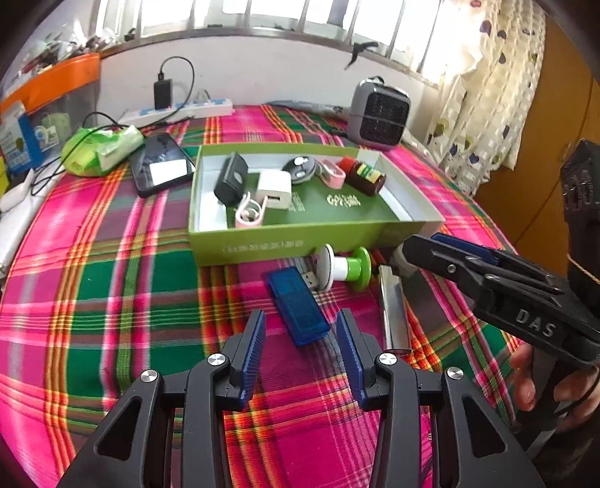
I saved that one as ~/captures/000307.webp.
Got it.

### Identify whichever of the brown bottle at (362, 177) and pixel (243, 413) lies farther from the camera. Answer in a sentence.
Depth comparison of the brown bottle at (362, 177) and pixel (243, 413): the farther is the brown bottle at (362, 177).

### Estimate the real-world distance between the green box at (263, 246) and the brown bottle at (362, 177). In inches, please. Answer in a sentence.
The straight-line distance between the green box at (263, 246) and the brown bottle at (362, 177) is 6.2 inches.

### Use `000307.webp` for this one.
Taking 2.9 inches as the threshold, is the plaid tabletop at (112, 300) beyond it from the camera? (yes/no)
Yes.

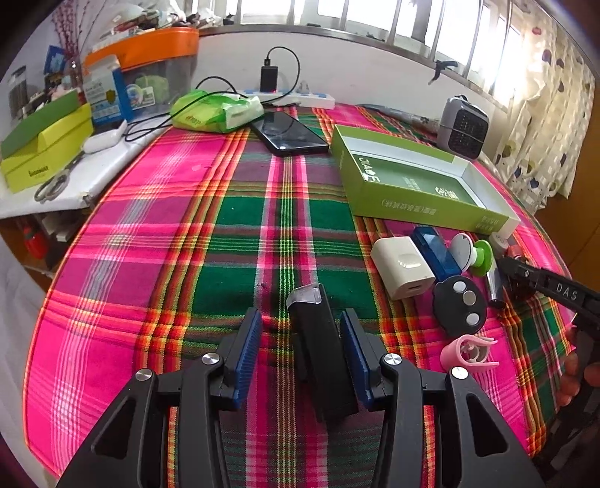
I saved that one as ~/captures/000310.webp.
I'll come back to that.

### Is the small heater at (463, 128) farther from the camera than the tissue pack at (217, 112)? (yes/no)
Yes.

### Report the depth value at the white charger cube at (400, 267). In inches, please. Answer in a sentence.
In camera coordinates, the white charger cube at (400, 267) has a depth of 5.3 inches.

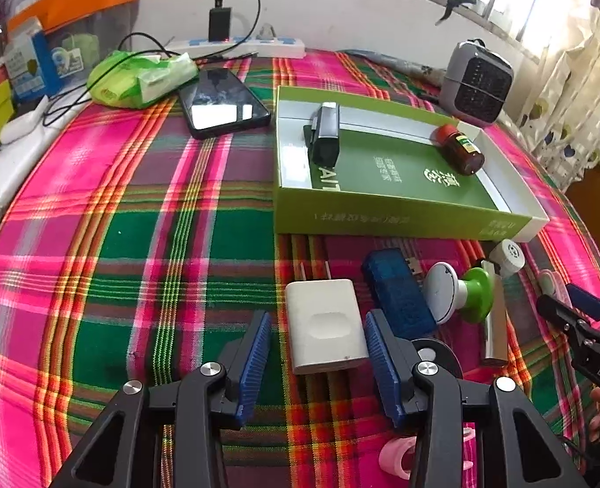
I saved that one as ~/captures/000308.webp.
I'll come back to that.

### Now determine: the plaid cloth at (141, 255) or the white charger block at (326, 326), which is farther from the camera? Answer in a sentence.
Of the plaid cloth at (141, 255) and the white charger block at (326, 326), the camera is farther from the plaid cloth.

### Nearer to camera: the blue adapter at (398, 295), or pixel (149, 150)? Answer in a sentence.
Between the blue adapter at (398, 295) and pixel (149, 150), the lens is nearest to the blue adapter at (398, 295).

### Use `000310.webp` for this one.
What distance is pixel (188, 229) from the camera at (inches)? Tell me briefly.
The camera sees pixel (188, 229) at a depth of 6.3 inches.

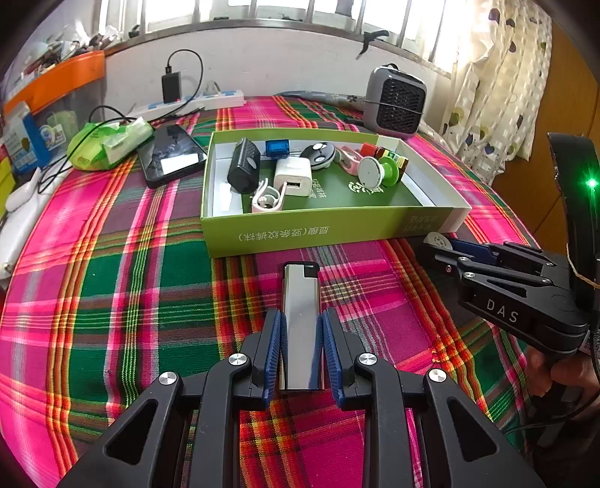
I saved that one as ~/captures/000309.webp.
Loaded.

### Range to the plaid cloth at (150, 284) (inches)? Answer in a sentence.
The camera sees the plaid cloth at (150, 284) at a depth of 5.0 inches.

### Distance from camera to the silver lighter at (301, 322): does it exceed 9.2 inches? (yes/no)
No.

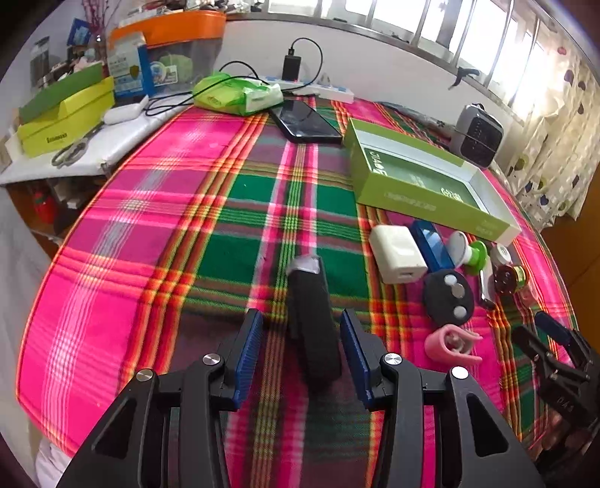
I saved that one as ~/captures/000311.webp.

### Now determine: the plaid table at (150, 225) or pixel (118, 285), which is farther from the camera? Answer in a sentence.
In this photo, of the plaid table at (150, 225) and pixel (118, 285), the more distant one is the plaid table at (150, 225).

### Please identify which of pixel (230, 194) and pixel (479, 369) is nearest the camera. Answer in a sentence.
In this photo, of pixel (230, 194) and pixel (479, 369), the one closer to the camera is pixel (479, 369).

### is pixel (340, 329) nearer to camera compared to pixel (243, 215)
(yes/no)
Yes.

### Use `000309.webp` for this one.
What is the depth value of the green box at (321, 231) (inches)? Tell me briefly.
The green box at (321, 231) sits 5.9 inches from the camera.

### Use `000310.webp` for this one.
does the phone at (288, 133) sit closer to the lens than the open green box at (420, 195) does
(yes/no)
No.

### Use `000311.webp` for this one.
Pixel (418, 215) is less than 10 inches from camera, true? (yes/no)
Yes.

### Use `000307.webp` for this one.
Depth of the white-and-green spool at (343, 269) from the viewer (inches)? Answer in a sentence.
The range from the camera to the white-and-green spool at (343, 269) is 6.0 inches.

